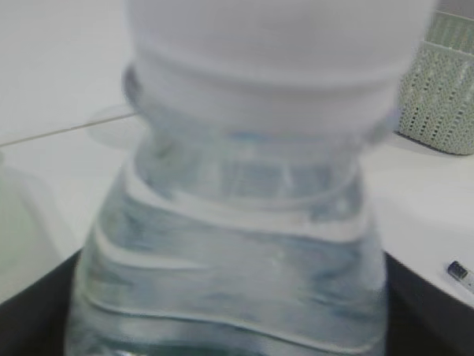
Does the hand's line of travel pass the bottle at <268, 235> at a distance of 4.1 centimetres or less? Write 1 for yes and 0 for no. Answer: 0
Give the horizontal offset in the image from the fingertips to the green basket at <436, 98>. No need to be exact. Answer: 18 centimetres right
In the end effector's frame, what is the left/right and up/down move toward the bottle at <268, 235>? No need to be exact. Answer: 3 centimetres right, 6 centimetres down
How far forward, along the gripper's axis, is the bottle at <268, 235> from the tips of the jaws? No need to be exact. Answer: About 11 centimetres
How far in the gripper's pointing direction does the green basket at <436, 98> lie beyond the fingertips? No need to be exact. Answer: About 24 centimetres
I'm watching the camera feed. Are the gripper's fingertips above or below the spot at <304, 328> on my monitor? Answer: Above
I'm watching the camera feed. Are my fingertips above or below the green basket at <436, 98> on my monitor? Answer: Below
